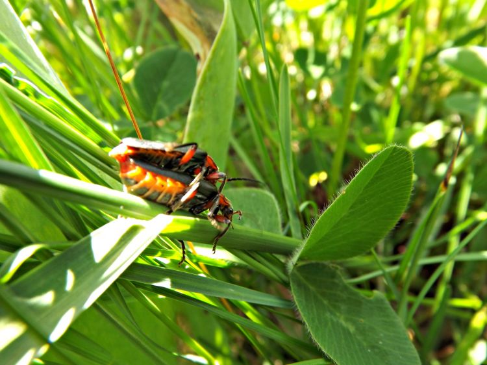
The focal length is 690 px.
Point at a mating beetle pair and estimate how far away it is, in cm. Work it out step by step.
Position in the image: (175, 178)
Opposite edges: (114, 147), (240, 215)
Apparent size = √((240 - 114)² + (215 - 147)²) = 143 px
Physical size ≈ 1.4 cm
Depth = focal length × physical size / apparent size = 690 × 1.4 / 143 = 6.8 cm
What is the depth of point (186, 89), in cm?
10.5
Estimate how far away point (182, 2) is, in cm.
9.7
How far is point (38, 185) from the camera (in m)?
0.055
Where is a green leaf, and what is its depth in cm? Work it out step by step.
Position in the image: (349, 320)
Opposite edges: (290, 275), (412, 364)
Apparent size = √((412 - 290)² + (364 - 275)²) = 151 px
Physical size ≈ 1.6 cm
Depth = focal length × physical size / apparent size = 690 × 1.6 / 151 = 7.3 cm
